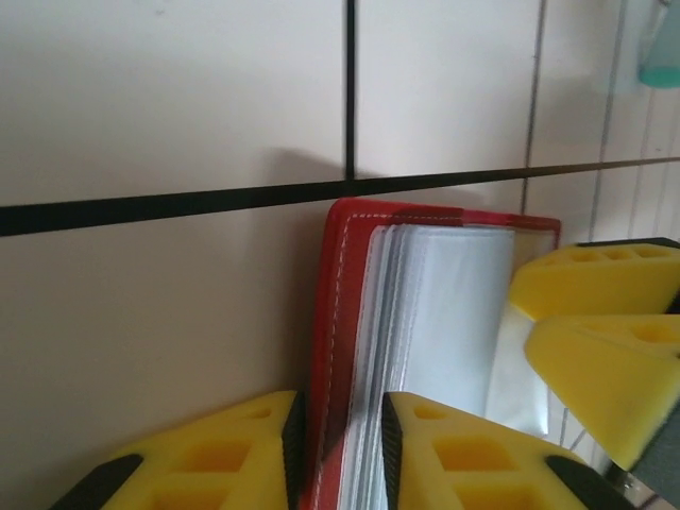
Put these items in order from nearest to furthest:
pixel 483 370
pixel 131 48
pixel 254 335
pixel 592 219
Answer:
pixel 131 48 < pixel 254 335 < pixel 483 370 < pixel 592 219

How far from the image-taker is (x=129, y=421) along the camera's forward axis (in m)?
0.072

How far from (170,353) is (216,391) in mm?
14

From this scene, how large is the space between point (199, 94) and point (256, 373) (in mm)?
56

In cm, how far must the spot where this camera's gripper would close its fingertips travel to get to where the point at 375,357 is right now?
1.4

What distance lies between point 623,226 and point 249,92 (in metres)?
0.308

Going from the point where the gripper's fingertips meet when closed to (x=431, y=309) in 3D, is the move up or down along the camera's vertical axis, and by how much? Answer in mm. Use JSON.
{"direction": "up", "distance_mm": 21}

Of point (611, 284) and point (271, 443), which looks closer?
point (271, 443)

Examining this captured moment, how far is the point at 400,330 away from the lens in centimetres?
9.9

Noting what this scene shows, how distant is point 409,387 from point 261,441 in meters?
0.051

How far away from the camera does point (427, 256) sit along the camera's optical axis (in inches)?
3.97

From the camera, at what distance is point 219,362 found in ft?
0.271

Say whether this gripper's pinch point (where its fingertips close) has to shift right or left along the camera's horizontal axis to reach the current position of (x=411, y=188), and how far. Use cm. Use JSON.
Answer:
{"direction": "right", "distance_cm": 1.9}

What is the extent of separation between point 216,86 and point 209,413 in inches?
2.43

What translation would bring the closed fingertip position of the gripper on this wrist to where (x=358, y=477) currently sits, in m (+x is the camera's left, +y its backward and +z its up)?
(-0.003, -0.006, -0.018)

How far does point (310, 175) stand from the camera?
90 millimetres

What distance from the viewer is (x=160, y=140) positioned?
68mm

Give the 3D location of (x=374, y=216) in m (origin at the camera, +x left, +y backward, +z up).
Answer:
(-0.007, -0.085, 0.008)

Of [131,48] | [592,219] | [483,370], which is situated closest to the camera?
[131,48]

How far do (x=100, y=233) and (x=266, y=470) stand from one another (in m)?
0.043

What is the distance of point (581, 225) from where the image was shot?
228 millimetres

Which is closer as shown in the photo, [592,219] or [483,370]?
[483,370]

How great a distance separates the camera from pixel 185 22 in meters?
0.067

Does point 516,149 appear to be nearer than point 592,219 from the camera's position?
Yes

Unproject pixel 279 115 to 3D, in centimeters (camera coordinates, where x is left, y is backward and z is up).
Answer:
(1.1, -8.2, 2.8)

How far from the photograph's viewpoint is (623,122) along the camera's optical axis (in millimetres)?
249

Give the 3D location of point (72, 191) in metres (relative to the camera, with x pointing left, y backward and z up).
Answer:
(0.038, -0.060, 0.010)
